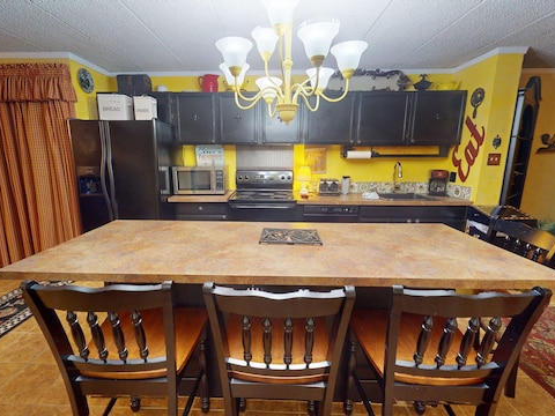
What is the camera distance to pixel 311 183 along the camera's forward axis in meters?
3.70

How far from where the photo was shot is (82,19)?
6.71 feet

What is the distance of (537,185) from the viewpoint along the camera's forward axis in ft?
12.2

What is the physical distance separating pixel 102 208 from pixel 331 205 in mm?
2566

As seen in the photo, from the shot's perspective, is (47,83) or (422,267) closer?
(422,267)

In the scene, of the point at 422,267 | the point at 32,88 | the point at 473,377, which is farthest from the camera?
the point at 32,88

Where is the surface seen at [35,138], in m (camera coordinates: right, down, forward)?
(-2.59, -0.74, 2.76)

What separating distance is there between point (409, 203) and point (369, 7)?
6.48 feet

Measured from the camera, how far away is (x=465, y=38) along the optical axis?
2.53 metres

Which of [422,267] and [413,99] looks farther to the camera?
[413,99]

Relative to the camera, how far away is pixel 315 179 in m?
3.72

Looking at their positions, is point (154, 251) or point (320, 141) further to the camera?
point (320, 141)

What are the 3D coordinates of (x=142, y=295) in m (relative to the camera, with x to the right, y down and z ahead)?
(-0.41, 0.26, 0.80)

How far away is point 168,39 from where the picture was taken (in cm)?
245

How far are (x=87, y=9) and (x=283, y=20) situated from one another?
167 centimetres

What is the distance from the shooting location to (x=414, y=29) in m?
2.34

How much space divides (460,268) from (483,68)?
9.44 feet

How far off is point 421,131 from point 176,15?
284 cm

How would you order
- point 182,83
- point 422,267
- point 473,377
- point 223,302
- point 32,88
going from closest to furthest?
point 223,302 → point 473,377 → point 422,267 → point 32,88 → point 182,83

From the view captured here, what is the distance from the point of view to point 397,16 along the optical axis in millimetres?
2124

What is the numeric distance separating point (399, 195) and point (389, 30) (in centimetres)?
193

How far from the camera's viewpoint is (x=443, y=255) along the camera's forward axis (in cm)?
131

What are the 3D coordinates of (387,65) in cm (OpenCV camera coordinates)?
(128, -167, 325)
